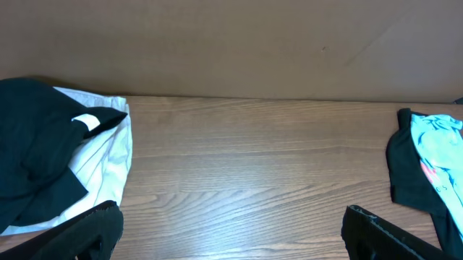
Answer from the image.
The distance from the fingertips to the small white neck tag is 37.6 centimeters.
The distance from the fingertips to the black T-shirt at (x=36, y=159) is 37.7 centimeters.
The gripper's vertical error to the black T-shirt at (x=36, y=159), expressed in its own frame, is 11.6 centimeters down.
